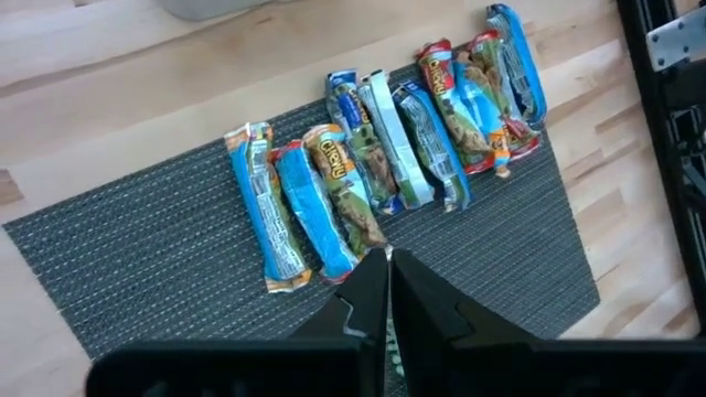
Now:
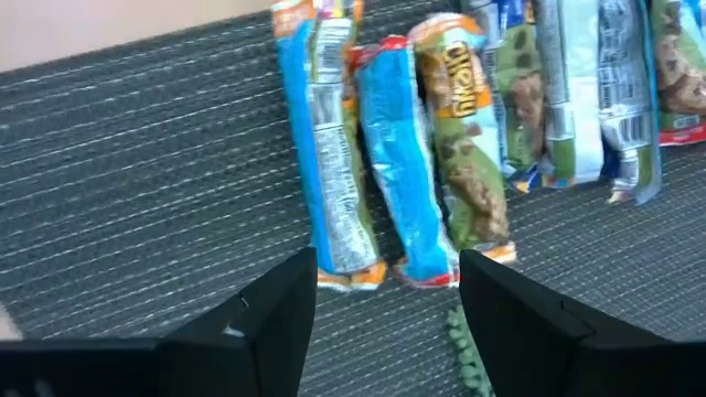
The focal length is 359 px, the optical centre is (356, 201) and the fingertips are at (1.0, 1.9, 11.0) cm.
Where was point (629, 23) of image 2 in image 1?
[423, 113]
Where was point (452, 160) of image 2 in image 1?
[340, 202]
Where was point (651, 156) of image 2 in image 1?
[460, 180]
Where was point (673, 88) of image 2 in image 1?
[462, 142]
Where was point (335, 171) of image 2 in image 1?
[272, 219]
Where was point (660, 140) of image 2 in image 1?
[465, 171]
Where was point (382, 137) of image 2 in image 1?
[296, 196]
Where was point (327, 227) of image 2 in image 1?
[272, 251]
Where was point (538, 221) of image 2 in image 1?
[410, 231]
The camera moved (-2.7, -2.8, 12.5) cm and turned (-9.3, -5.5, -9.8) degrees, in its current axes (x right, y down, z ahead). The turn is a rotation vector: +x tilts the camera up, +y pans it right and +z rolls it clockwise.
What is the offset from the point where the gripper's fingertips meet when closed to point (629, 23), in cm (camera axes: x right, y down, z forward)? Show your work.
Same point in image 1: (423, 113)
Lens distortion: small
Without the rotation = (423, 113) rotated by (9.3, 5.5, 9.8) degrees = (485, 62)
Shift in x = 485 - 629 = -144 px
Pixels from centre = 485 - 356 = 129 px
Depth = (focal length * move right - pixels from centre * move ahead) / shift = (359 * (-2.7) - 129 * 12.5) / (-144) = (-969.3 - 1612.5) / (-144) = -2581.8 / (-144) = 17.9 cm
Right of the camera ≈ 13.8 cm
Down from the camera ≈ -9.0 cm
From the fingertips = (right, down, depth) - fingertips = (13.8, -9.0, 17.9) - (1.0, 1.9, 11.0) = (12.8, -10.9, 6.9) cm
If I closed now, would that point be between the fingertips? no
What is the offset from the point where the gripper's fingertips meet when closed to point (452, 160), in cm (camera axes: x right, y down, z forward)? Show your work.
Same point in image 1: (340, 202)
Lens distortion: small
Without the rotation = (340, 202) rotated by (9.3, 5.5, 9.8) degrees = (380, 144)
Shift in x = 380 - 452 = -72 px
Pixels from centre = 380 - 356 = 24 px
Depth = (focal length * move right - pixels from centre * move ahead) / shift = (359 * (-2.7) - 24 * 12.5) / (-72) = (-969.3 - 300) / (-72) = -1269.3 / (-72) = 17.6 cm
Right of the camera = (x - centre x) * depth / focal length = (452 - 356) * 17.6 / 359 = 4.7 cm
Down from the camera = (y - centre y) * depth / focal length = (160 - 201) * 17.6 / 359 = -2.0 cm
From the fingertips = (right, down, depth) - fingertips = (4.7, -2.0, 17.6) - (1.0, 1.9, 11.0) = (3.7, -3.9, 6.6) cm
If I closed now, would that point be between the fingertips? no
